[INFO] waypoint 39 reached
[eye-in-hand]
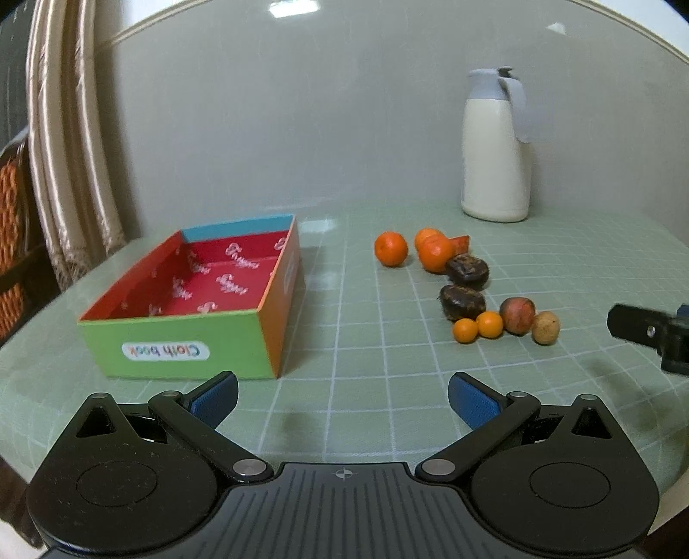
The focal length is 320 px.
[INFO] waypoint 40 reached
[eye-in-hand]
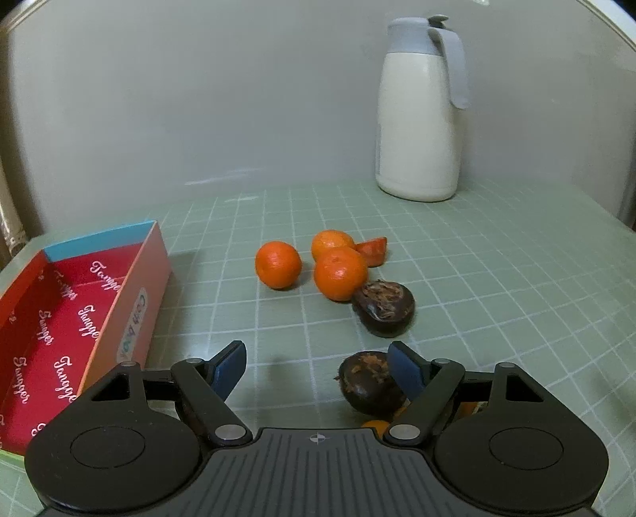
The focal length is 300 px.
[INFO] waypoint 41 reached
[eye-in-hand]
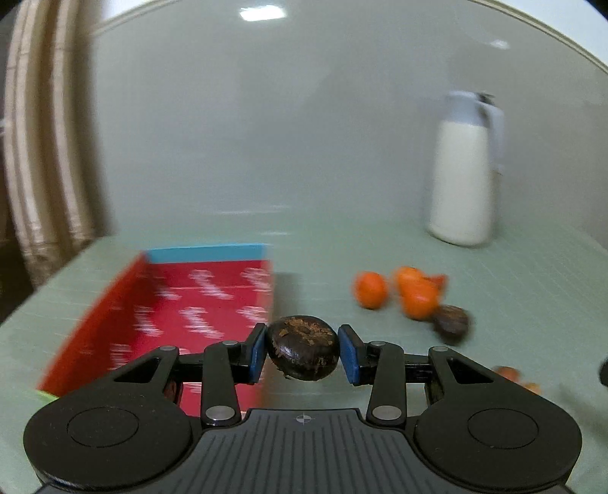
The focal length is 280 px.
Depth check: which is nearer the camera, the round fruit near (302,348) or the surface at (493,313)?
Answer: round fruit near (302,348)
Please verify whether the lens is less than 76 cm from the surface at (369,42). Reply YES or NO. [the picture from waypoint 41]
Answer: YES
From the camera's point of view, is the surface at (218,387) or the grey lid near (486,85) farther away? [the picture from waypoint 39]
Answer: grey lid near (486,85)
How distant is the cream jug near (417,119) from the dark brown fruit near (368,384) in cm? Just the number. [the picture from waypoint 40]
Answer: 32.6
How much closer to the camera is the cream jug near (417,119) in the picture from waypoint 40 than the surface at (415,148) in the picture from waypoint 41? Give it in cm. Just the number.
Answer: 16.8
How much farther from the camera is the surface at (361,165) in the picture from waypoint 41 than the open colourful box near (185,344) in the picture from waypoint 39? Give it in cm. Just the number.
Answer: 32.0
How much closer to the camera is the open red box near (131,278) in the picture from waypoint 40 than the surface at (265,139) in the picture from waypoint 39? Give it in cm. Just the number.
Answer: 39.0
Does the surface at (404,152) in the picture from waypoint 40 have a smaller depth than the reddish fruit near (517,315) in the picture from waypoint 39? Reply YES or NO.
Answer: NO
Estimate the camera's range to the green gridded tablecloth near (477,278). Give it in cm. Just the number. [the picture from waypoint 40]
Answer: 25.1
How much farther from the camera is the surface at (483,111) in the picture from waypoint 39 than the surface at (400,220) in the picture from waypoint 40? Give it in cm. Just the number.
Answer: 6.6
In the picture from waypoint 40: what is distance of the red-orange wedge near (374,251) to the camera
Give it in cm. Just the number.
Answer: 26.4
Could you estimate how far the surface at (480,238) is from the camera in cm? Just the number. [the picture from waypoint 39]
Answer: 43.2
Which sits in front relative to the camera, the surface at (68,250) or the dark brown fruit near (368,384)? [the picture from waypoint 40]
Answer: dark brown fruit near (368,384)
